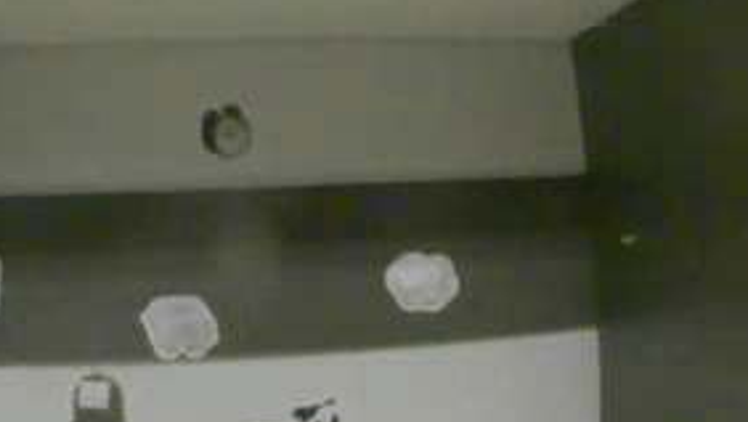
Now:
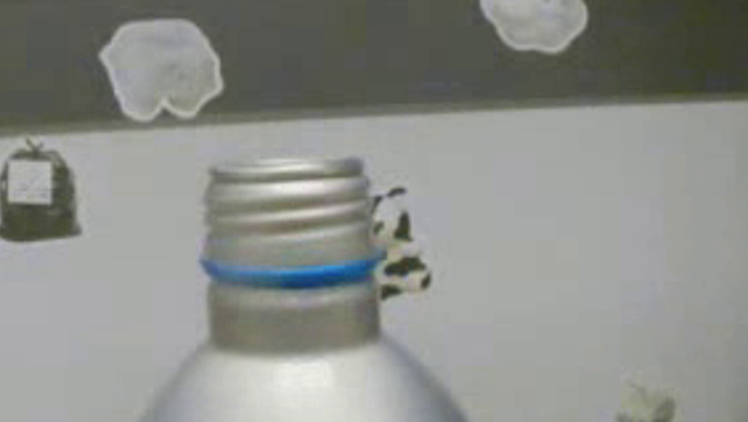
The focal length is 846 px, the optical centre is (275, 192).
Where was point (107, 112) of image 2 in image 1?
[144, 353]
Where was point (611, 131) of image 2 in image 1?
[480, 359]
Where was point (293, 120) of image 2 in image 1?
[264, 359]
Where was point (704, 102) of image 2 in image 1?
[546, 334]
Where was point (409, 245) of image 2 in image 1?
out of view
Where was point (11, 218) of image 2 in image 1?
[81, 417]
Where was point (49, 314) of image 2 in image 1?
out of view
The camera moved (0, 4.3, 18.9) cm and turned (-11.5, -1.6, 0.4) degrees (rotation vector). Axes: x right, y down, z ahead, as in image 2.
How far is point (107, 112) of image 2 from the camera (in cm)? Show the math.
Same point in image 1: (144, 353)
Lens distortion: too large to triangulate
Depth: about 31.8 cm
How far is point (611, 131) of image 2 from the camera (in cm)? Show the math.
Same point in image 1: (480, 359)
Lens distortion: too large to triangulate
Depth: about 34.1 cm
